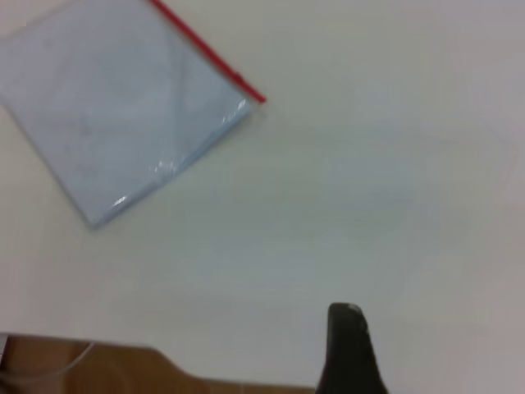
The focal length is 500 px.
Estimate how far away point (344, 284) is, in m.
0.48
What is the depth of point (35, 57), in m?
0.63
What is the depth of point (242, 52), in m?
0.61
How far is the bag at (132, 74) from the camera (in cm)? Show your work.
Actual size ≈ 23.5 cm
Edges: (33, 146), (194, 31)
Size in the image = √((194 − 33)² + (146 − 31)²) = 198 px
Distance = focal length × actual size / size in the image = 500 × 23.5 / 198 = 59.3 cm
